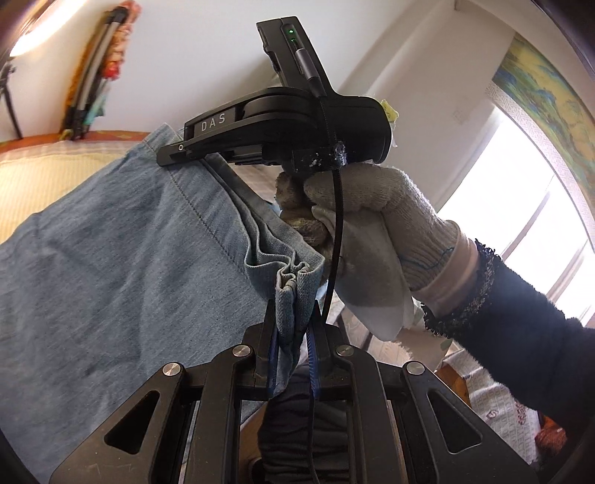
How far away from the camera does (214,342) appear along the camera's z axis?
5.12 inches

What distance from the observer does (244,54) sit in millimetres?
561

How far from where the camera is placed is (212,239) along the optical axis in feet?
0.510

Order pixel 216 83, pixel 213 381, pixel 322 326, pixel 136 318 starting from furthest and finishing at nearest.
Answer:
pixel 216 83
pixel 136 318
pixel 322 326
pixel 213 381

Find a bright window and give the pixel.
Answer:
(502, 223)

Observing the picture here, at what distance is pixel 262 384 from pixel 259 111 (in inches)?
4.40

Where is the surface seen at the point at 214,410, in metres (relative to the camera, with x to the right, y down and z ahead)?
(-0.022, 0.044, 0.049)

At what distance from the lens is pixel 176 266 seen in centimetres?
14.6

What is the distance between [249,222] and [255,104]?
0.074 meters

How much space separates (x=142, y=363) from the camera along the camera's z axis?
11.2 cm

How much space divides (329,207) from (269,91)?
0.072 meters

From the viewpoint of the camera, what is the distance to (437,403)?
5.0 centimetres

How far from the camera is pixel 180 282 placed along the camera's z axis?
0.143 metres

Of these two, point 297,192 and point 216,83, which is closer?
point 297,192

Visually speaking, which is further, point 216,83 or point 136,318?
point 216,83

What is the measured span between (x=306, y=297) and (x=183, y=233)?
0.360 ft

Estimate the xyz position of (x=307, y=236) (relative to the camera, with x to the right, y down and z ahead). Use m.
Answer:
(0.008, -0.008, 0.141)

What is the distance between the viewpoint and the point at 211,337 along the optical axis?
0.430ft
